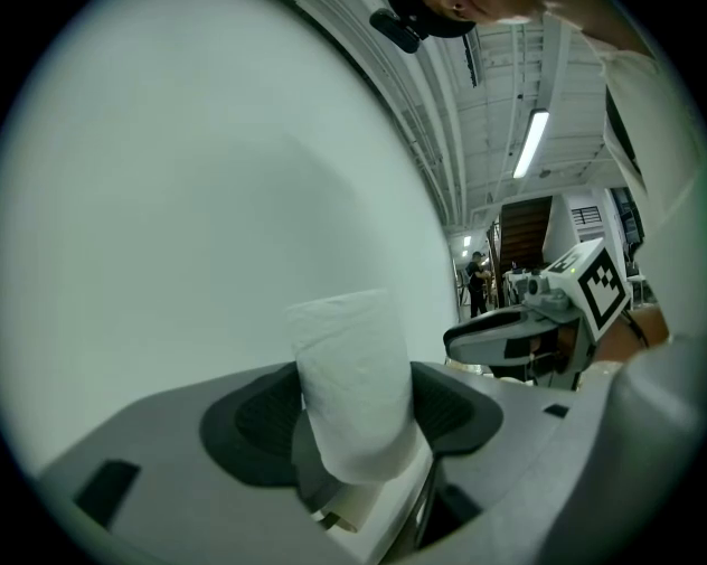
Input: Say the depth of the surface at (272, 247).
Output: roughly 16.9 centimetres
Input: Relative to the camera, is the surface at (389, 414) nearer than the surface at (248, 186)?
Output: yes
Input: I want to know how far the surface at (351, 377) is from the camera.
Output: roughly 6.8 centimetres
Input: Quick one: depth of the surface at (218, 222)?
Output: roughly 12.4 centimetres
Input: What's the as-the-crow-flies distance from the surface at (351, 377) to the surface at (248, 186)?
Output: roughly 19.9 centimetres
Input: Can you measure the surface at (389, 414) to the surface at (272, 247)?
Output: roughly 17.7 centimetres
Input: the camera and the surface at (236, 289) more than 7 centimetres apart?
Output: yes
Input: Does the gap between the lens and the surface at (501, 188) exceed 560 centimetres?
Output: no
